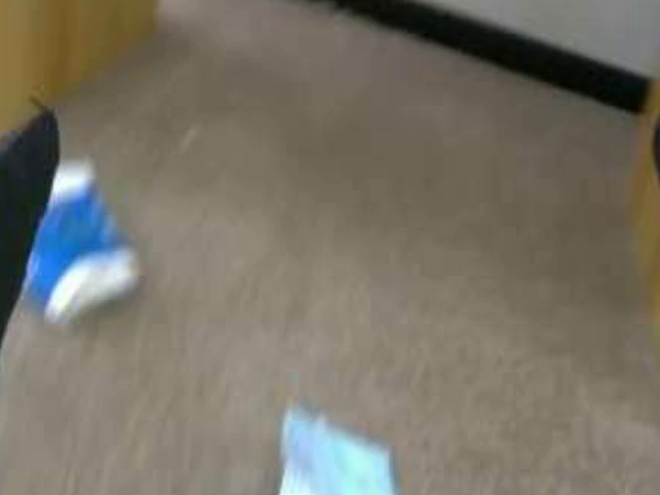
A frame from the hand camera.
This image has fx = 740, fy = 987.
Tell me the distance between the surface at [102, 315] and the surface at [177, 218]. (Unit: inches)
Somewhere around 5.3 inches.

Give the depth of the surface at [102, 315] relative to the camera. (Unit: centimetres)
It's 57.9 centimetres away.

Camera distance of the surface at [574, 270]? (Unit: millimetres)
Approximately 782 millimetres.

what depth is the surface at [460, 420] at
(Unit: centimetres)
Looks like 58.7 centimetres.

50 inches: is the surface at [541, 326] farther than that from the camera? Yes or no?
no

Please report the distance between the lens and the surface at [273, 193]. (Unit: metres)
Its depth is about 0.761 metres.

